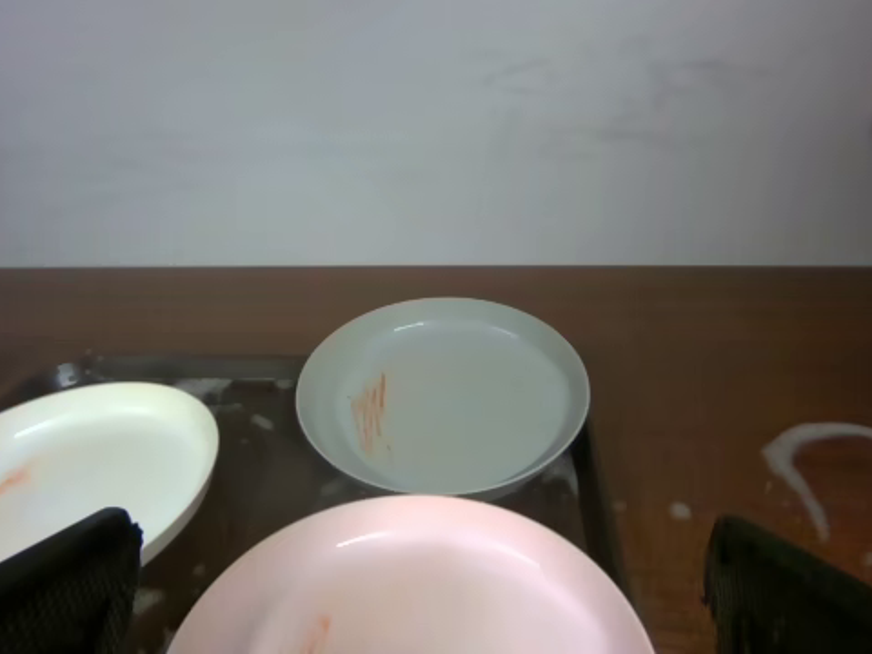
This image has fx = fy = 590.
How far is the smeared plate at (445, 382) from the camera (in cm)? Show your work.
Actual span ≈ 18.9 cm
Edge pixels: (297, 391), (587, 400)
Span in the image = √((587 - 297)² + (400 - 391)²) = 290 px
Depth = focal length · actual span / span in the image = 590 · 18.9 / 290 = 38.5 cm
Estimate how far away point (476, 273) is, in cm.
61.4
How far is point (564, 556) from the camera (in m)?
0.272
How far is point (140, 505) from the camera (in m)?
0.337
